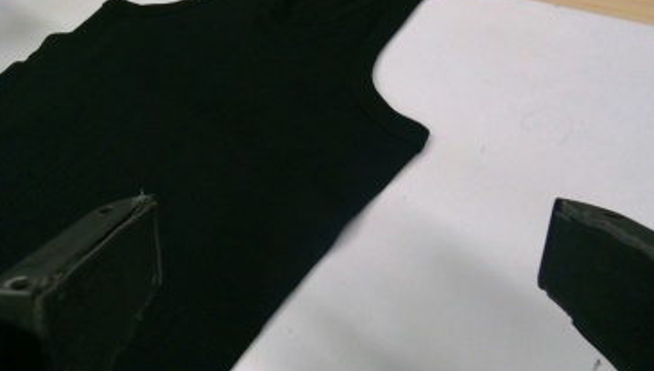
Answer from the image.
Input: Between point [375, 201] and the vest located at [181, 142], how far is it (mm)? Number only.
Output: 139
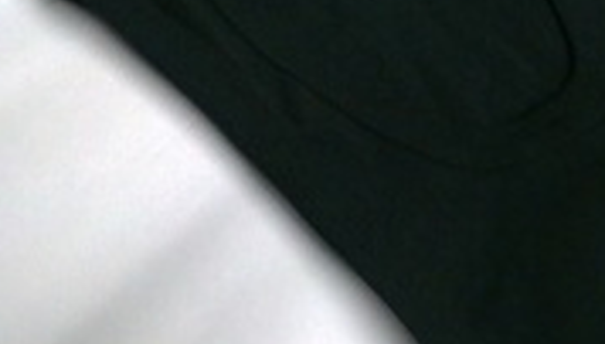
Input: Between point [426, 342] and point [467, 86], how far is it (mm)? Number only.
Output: 93
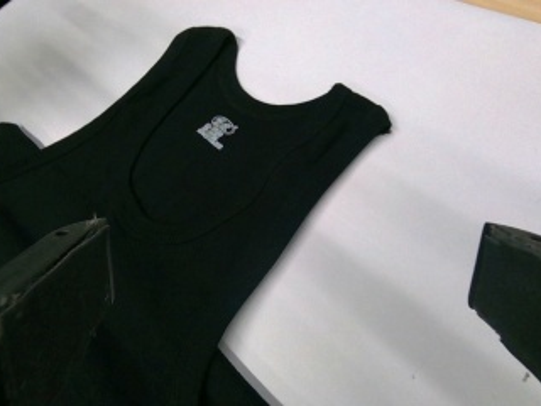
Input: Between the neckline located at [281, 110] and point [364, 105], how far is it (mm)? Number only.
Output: 59
